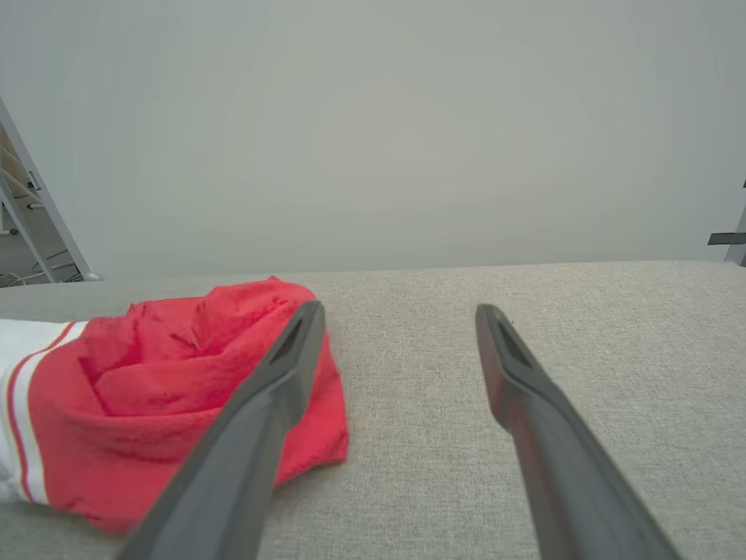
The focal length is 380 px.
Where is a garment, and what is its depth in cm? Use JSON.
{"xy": [64, 411], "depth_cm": 16.7}
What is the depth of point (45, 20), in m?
0.528
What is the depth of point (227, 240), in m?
0.691
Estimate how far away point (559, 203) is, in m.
0.588
